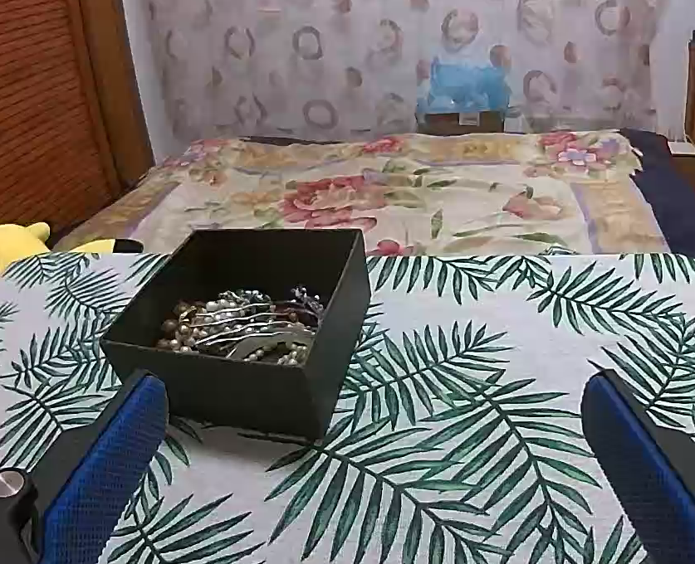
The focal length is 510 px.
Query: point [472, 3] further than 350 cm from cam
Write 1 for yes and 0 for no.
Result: 0
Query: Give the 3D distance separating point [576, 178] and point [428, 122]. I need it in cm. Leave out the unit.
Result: 86
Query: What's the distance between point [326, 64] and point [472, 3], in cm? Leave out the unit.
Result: 67
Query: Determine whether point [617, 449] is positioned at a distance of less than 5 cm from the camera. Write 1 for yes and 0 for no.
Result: 0
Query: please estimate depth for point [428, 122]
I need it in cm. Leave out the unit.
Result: 188
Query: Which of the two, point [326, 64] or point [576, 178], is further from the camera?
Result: point [326, 64]
